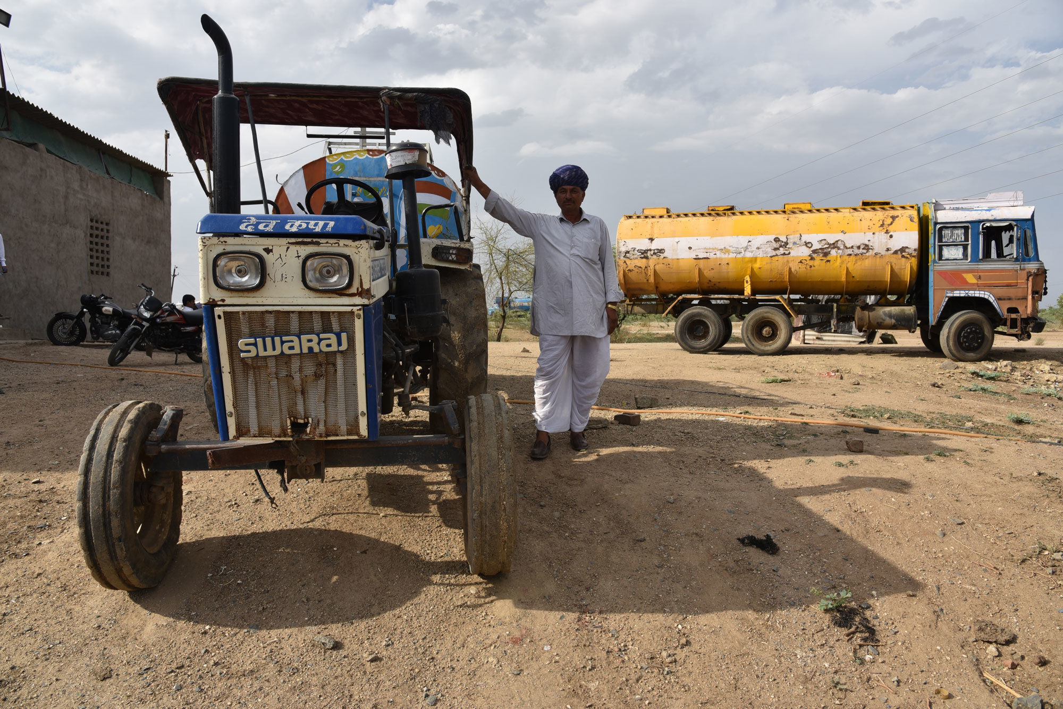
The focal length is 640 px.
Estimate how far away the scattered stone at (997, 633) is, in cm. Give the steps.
Edges: (973, 628), (1016, 638)
Actual size ≈ 17.7 cm
Apparent size = sqrt((1016 - 973)^2 + (638 - 628)^2) = 44 px
Depth = focal length * actual size / apparent size = 640 * 17.7 / 44 = 257.5 cm
